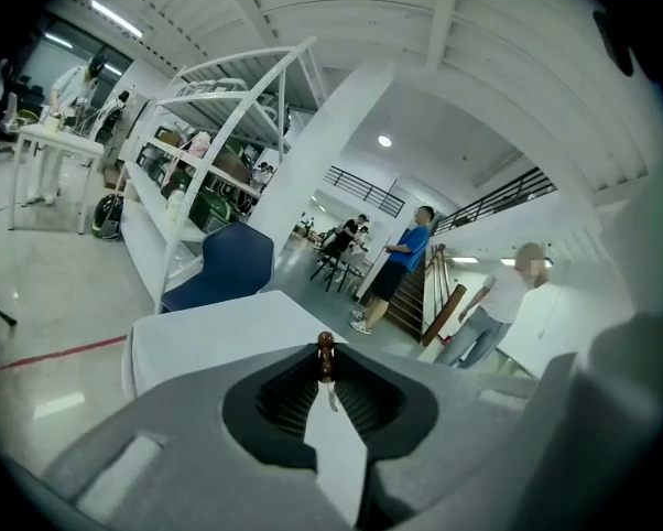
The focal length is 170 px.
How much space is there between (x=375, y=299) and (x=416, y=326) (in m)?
1.598

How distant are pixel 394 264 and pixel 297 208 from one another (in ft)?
4.245

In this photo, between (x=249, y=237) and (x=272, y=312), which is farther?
(x=249, y=237)

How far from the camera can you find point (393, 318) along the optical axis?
2.876 m

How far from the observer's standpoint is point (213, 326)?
380 millimetres

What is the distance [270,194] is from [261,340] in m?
0.919

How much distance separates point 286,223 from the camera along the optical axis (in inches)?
45.36

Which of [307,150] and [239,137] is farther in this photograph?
[239,137]

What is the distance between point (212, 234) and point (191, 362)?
31.41 inches

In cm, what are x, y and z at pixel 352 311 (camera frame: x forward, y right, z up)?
(241.8, 32.1, -68.4)

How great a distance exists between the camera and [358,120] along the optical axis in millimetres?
1065

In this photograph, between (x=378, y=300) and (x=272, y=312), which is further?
(x=378, y=300)

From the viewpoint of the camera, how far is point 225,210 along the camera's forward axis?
3.255 ft

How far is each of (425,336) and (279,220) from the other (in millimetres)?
2914

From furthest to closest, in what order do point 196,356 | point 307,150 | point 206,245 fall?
point 307,150 > point 206,245 > point 196,356

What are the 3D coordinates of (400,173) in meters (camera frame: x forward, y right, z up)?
(5.702, 2.673, 3.570)

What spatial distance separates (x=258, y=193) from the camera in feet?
3.426

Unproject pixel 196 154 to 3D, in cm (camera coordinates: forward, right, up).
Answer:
(73.2, -82.3, 68.0)

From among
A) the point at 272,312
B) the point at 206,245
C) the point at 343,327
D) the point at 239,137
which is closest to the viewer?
the point at 272,312

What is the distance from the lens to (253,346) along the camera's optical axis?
1.352ft

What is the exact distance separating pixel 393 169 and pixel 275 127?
630.4cm

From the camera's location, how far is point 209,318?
39.4 centimetres

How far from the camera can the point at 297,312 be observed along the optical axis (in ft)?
2.378
